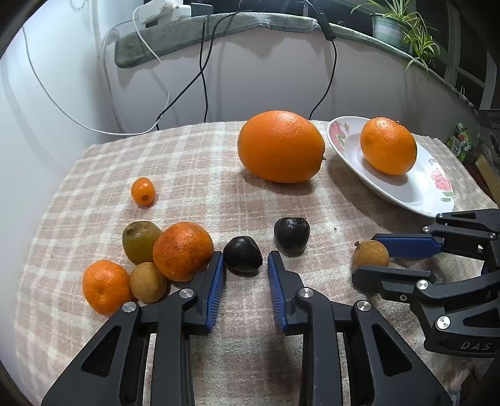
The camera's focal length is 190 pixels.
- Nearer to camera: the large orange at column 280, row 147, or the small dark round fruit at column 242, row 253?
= small dark round fruit
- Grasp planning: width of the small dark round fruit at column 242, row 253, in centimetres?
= 2.3
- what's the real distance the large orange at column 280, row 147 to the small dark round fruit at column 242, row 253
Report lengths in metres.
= 0.082
